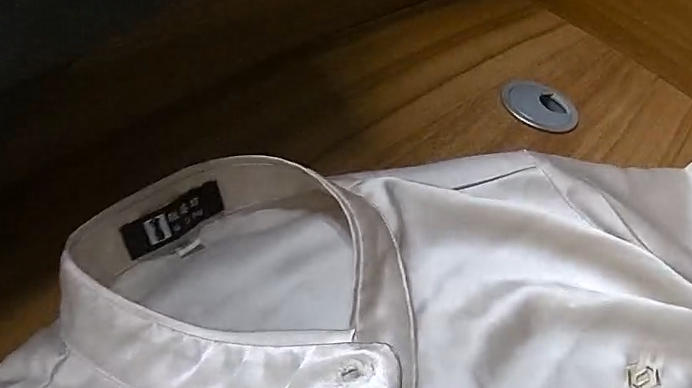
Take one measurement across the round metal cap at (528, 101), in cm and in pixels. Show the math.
True size ≈ 5.7 cm
Edge pixels: (502, 88), (576, 125)
Size in pixels = √((576 − 502)² + (125 − 88)²) = 83 px
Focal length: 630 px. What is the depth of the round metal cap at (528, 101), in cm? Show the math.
Depth = focal length × true size / size in pixels = 630 × 5.7 / 83 = 43.3 cm
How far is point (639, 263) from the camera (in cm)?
31.3
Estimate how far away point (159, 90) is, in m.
0.34
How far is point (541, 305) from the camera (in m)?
0.29
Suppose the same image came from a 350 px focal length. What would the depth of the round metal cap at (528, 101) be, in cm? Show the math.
Depth = focal length × true size / size in pixels = 350 × 5.7 / 83 = 24.0 cm
